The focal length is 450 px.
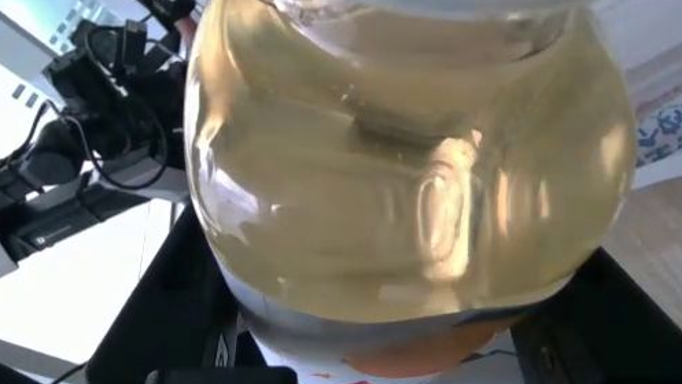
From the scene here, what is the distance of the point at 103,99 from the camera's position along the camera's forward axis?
1.659ft

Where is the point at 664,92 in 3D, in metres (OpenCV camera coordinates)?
(0.323, -0.100, 0.456)

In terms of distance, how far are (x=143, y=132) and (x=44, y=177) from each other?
138 millimetres

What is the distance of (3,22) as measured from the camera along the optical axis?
2815 mm

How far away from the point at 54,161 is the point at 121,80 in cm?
13.0

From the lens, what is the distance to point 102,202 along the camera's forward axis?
576mm

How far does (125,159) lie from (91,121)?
0.192ft

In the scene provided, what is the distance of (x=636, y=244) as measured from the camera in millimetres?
404

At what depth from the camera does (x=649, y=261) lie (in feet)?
1.28

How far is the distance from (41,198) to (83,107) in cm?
15.8

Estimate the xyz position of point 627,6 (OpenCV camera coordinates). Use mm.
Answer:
(275, -179, 433)

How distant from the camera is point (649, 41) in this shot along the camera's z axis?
17.97 inches

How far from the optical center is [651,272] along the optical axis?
38.6cm

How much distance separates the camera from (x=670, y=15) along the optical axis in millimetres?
440

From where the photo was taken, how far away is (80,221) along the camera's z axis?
1.908 feet

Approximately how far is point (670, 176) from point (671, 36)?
0.578 ft

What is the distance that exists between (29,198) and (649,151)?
2.323 ft

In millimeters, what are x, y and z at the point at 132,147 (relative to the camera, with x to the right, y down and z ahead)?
(-253, -54, 530)
